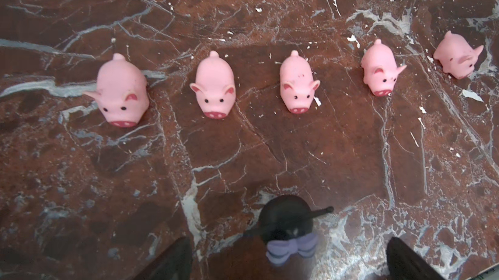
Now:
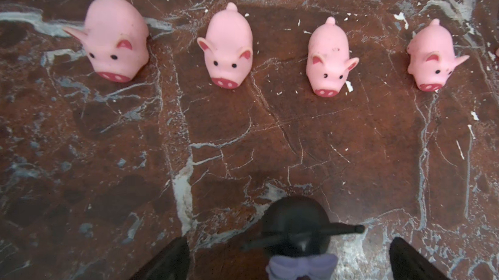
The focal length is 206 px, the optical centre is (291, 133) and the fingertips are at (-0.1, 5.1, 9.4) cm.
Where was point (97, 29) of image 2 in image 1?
[107, 88]
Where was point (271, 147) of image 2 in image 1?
[260, 160]
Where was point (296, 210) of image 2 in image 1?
[284, 206]
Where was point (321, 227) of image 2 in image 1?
[304, 214]
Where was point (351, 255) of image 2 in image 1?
[337, 239]
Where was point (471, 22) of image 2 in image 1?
[410, 34]
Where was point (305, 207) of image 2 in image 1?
[291, 203]
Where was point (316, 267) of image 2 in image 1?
[303, 244]
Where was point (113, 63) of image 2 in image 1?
[123, 112]
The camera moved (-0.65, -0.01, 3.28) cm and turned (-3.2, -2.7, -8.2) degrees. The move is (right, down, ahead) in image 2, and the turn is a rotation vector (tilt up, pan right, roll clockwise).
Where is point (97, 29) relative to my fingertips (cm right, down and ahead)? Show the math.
Match in image 1: (107, 88)
Lens distortion: small
Corrected for the turn = (107, 88) rotated by (3.2, 2.7, 8.2) degrees = (130, 53)
Disparity in x = 130 - 97 = 33 px
Pixels from centre = 130 - 291 = -161 px
Depth = (focal length * move right - pixels from centre * move ahead) / disparity = (206 * (-0.65) - (-161) * 3.28) / 33 = (-133.9 - (-528.08)) / 33 = 394.18 / 33 = 11.9 cm
Right of the camera ≈ -11.3 cm
Down from the camera ≈ -5.7 cm
From the fingertips = (right, down, depth) - fingertips = (-11.3, -5.7, 11.9) - (-0.1, 5.1, 9.4) = (-11.2, -10.8, 2.5) cm
Between the fingers? no
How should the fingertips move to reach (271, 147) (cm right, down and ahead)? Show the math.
Match in image 1: (260, 160)
Lens distortion: small
Corrected for the turn = (260, 160) rotated by (3.2, 2.7, 8.2) degrees = (267, 144)
Disparity in x = 267 - 271 = -4 px, too small to triangulate
Depth by eye ≈ 14.6 cm
Right of the camera = (x - centre x) * depth / focal length = (271 - 291) * 14.6 / 206 = -1.4 cm
Down from the camera = (y - centre y) * depth / focal length = (147 - 133) * 14.6 / 206 = 1.0 cm
From the fingertips = (right, down, depth) - fingertips = (-1.4, 1.0, 14.6) - (-0.1, 5.1, 9.4) = (-1.3, -4.1, 5.2) cm
Between the fingers? no
